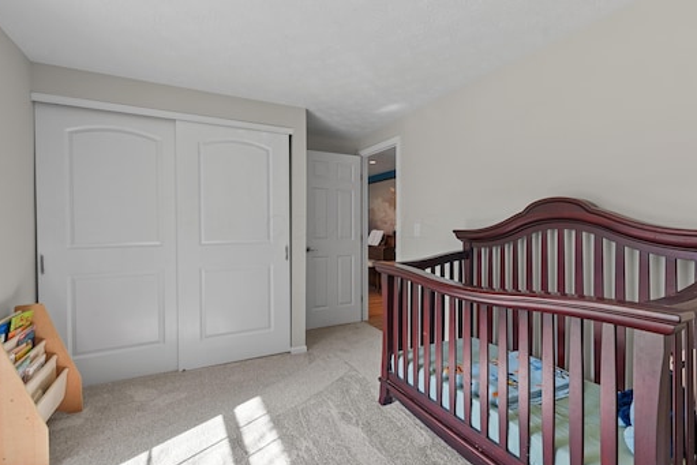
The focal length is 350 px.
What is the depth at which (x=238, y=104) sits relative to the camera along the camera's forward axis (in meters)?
2.81

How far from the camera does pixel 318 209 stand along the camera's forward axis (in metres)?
3.80

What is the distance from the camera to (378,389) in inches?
91.2

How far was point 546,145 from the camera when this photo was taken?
6.66 feet

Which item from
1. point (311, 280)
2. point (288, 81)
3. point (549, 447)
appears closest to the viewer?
point (549, 447)

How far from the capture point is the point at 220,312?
2811 millimetres

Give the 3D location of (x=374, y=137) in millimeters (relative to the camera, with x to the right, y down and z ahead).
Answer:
(281, -1034, 3767)

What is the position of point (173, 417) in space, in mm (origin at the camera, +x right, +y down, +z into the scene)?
(-992, 1052, 2031)

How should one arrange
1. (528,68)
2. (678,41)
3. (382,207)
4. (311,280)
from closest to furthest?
(678,41) < (528,68) < (311,280) < (382,207)

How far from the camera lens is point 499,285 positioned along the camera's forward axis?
86.6 inches

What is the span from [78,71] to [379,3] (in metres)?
2.08

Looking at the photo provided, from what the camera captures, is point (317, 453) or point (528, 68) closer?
point (317, 453)

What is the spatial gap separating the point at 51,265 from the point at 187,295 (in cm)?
86

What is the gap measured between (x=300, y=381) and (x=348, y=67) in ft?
7.08

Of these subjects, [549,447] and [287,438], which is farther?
[287,438]

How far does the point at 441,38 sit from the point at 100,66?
2.16m

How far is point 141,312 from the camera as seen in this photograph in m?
2.57

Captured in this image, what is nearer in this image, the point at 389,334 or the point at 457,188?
the point at 389,334

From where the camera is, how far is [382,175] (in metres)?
6.98

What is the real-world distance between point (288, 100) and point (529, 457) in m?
2.72

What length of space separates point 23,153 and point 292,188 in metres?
1.74

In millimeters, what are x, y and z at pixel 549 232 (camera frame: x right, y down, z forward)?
(1150, -3, 2009)

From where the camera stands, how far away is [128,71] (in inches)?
92.8
